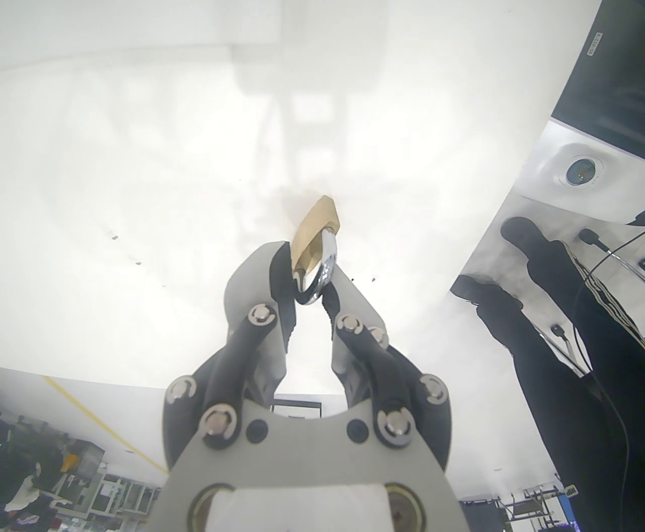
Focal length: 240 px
Of the spot at (118, 339) and the spot at (531, 138), the more distant from the viewpoint is the spot at (118, 339).
Of the spot at (554, 443) and the spot at (462, 308), the one with the larger depth is the spot at (462, 308).
The spot at (118, 205) and the spot at (386, 294) differ in depth, and the closer of them is the spot at (118, 205).
From where the picture was taken, the spot at (191, 75) is about 0.106 m away.
The direct distance between the spot at (554, 443) and the spot at (386, 294) works out to 0.786 m.
